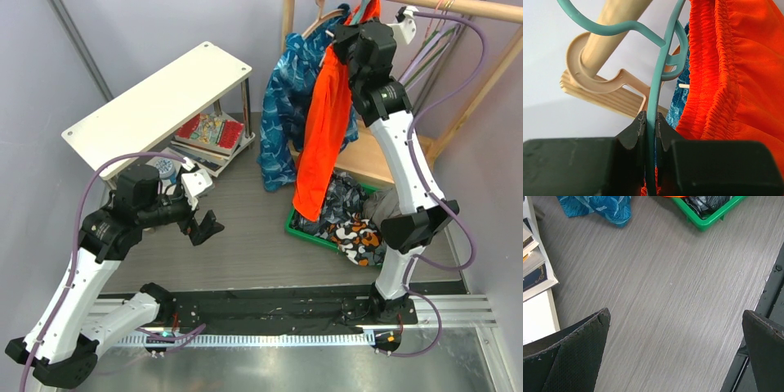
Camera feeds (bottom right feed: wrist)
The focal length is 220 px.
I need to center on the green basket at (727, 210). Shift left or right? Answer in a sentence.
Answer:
To bring the tool in line with the green basket at (727, 210), nudge it right.
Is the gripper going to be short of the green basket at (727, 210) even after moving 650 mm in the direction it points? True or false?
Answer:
false
